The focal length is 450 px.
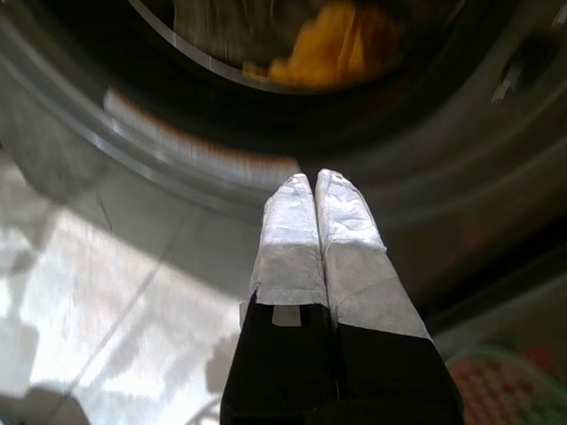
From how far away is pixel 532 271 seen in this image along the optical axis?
417 mm

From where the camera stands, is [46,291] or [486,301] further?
[46,291]

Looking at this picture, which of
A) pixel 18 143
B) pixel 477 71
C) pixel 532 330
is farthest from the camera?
pixel 18 143

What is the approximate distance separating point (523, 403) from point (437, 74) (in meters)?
0.436

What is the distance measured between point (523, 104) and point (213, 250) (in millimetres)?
449

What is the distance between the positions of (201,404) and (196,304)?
0.159 metres

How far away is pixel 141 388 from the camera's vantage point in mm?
691

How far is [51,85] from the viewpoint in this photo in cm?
48.4

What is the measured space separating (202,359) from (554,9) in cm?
66.2

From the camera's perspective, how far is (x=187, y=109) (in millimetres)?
482

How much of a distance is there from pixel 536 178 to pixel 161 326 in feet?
2.013

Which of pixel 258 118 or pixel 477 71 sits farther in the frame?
pixel 258 118

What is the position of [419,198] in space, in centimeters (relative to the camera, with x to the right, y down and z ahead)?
(11.8, -1.2, 38.4)

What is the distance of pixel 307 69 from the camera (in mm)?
511

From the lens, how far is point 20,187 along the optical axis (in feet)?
2.617

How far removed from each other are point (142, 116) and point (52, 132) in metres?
0.138

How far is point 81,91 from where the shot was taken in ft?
1.619

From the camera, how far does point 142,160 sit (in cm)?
51.9

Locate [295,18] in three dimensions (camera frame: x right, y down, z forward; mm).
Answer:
(15, -241, 543)

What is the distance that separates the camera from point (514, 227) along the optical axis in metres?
0.354

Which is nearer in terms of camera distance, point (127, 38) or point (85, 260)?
point (127, 38)

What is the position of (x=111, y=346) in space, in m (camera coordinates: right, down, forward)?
(-0.275, 0.216, 0.709)

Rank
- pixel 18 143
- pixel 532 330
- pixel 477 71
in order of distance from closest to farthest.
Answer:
pixel 477 71 → pixel 532 330 → pixel 18 143
